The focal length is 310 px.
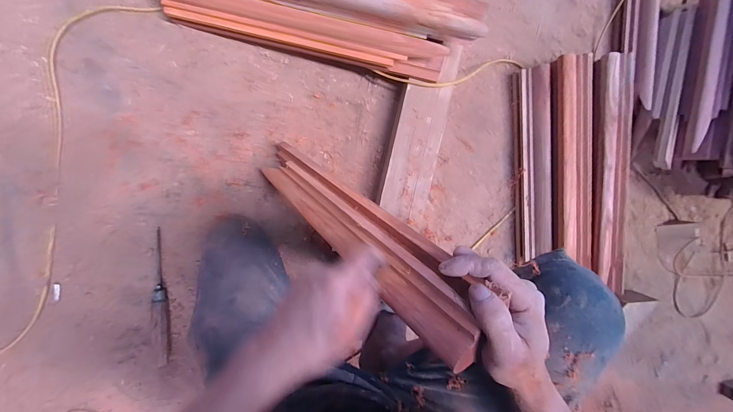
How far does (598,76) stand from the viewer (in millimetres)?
675

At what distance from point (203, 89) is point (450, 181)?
0.574m

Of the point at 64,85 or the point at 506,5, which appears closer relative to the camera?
the point at 64,85

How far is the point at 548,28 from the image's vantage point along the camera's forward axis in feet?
2.465

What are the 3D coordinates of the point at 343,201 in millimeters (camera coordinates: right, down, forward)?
(-32, -6, 431)

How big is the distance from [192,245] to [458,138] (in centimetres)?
64.5

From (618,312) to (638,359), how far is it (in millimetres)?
788

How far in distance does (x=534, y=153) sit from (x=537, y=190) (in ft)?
0.279

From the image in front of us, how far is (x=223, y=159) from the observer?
2.161 feet

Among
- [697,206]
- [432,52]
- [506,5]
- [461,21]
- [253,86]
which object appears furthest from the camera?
[697,206]

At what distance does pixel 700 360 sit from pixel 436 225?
35.73 inches

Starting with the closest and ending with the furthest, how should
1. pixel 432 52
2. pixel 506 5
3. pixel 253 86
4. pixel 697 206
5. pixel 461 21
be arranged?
pixel 461 21
pixel 432 52
pixel 253 86
pixel 506 5
pixel 697 206

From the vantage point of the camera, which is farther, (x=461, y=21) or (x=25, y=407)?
(x=25, y=407)

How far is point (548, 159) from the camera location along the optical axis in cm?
69.5

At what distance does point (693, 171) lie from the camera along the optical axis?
0.764 m

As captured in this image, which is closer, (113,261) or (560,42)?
(113,261)

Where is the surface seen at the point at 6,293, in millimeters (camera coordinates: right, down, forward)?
(-708, 172, 610)

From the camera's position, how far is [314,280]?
0.941 ft

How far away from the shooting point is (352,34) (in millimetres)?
587

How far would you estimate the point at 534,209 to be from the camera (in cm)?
71.9

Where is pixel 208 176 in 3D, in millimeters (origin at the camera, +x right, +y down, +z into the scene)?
(-335, -63, 658)

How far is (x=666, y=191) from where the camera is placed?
2.682ft

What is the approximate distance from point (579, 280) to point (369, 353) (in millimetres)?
409
